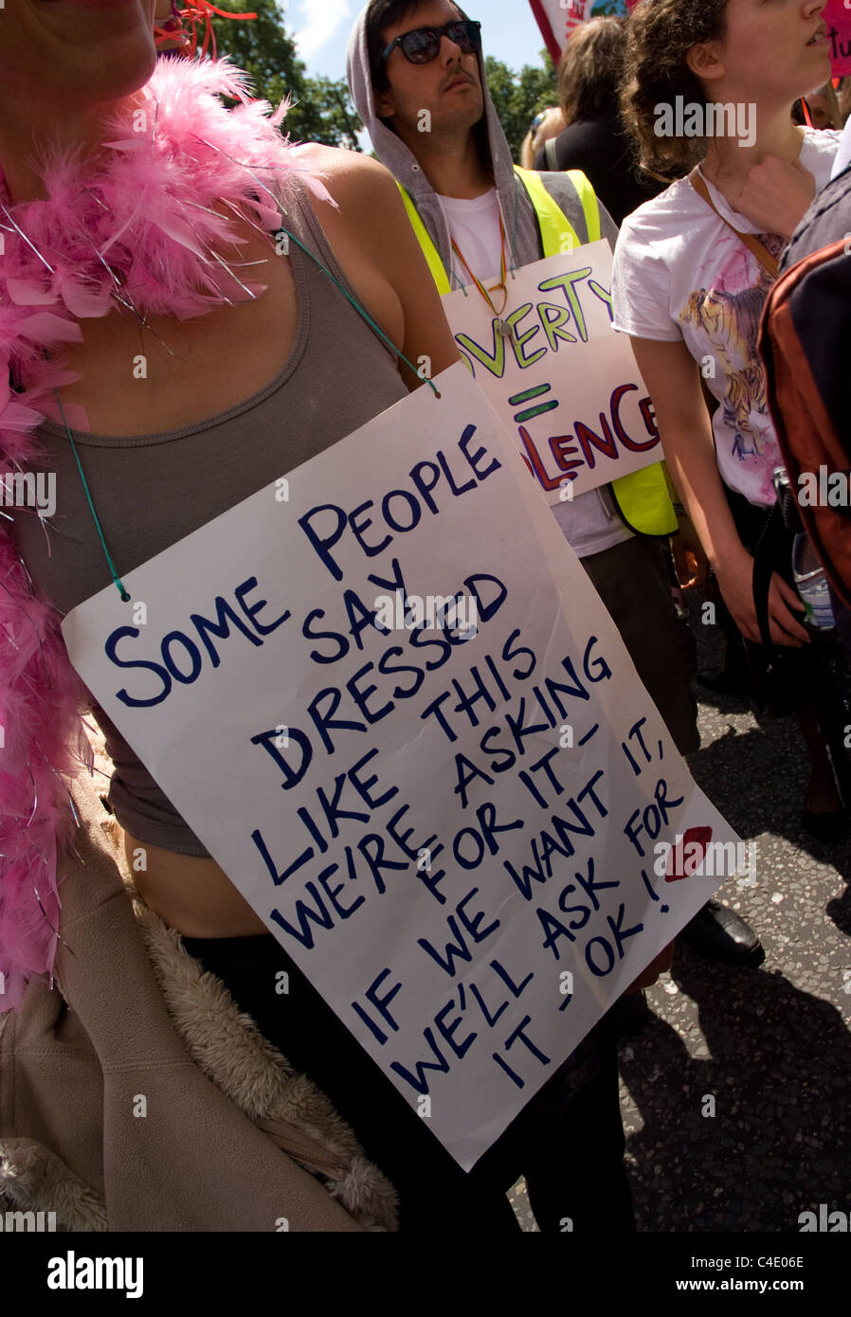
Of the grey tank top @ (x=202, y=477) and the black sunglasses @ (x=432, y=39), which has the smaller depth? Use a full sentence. Comparing the grey tank top @ (x=202, y=477) and the black sunglasses @ (x=432, y=39), the smaller distance from the camera belongs to the grey tank top.
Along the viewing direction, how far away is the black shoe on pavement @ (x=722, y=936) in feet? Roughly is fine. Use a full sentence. The black shoe on pavement @ (x=722, y=936) appears at a camera distance of 6 ft.
